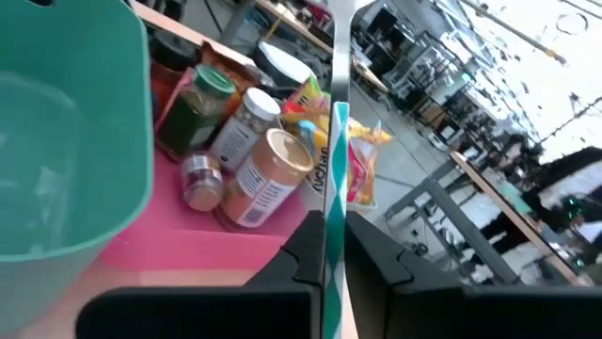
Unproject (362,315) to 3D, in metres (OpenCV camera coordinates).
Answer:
(0.015, 0.036, 0.075)

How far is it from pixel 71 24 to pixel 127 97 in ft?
0.380

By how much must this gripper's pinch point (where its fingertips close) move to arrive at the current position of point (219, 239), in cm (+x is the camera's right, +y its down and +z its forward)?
(-7.6, 3.5, 12.7)

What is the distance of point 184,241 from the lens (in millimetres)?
224

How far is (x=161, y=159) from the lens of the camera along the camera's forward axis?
345 millimetres

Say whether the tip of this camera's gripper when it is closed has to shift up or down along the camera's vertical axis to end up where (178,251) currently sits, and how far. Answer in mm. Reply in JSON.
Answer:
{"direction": "down", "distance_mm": 45}

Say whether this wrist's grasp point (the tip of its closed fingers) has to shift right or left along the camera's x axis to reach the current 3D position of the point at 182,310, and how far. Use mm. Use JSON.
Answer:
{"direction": "left", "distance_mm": 25}

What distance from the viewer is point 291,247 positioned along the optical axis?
0.248 ft

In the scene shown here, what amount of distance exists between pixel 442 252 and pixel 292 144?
2.574m

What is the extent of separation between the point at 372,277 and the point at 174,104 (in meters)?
0.317

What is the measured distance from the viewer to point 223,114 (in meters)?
0.360

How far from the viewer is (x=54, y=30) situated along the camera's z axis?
0.277 m

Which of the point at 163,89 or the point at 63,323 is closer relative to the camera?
the point at 63,323

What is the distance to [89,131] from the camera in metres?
0.293

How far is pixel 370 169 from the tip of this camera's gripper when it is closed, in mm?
259

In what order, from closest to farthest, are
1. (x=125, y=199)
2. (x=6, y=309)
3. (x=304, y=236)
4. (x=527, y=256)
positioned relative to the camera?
(x=304, y=236) < (x=6, y=309) < (x=125, y=199) < (x=527, y=256)

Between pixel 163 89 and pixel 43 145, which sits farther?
pixel 163 89

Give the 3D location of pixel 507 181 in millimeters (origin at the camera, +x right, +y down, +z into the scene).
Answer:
(1602, 84, 2356)

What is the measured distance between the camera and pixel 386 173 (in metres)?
3.321

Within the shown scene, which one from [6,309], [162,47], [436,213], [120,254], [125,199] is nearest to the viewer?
[6,309]

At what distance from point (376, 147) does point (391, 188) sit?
2.904m

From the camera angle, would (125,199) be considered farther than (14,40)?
No

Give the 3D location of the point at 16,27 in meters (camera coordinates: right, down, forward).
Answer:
(-0.254, -0.126, 0.267)

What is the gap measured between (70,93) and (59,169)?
3.82 inches

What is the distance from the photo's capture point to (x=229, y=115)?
37.2 cm

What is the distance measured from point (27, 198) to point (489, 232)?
2.654m

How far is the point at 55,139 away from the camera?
0.902 feet
